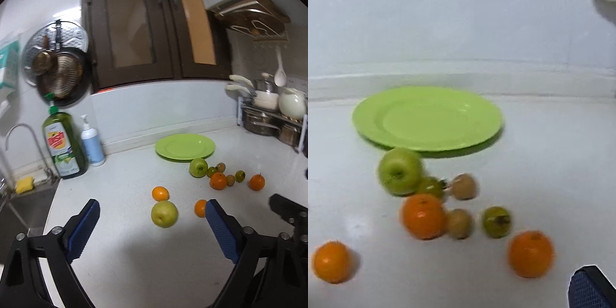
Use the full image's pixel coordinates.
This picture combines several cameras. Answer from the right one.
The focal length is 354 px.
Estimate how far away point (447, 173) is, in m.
0.422
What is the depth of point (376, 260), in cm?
30.5
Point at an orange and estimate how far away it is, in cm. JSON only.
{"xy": [529, 254], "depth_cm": 27.3}
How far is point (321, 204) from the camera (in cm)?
37.0
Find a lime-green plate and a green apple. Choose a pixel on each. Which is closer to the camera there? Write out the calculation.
Lime-green plate: pixel (428, 119), depth ≈ 54.2 cm
Green apple: pixel (399, 171), depth ≈ 36.6 cm
Comparison: 36.6 < 54.2
Closer: green apple
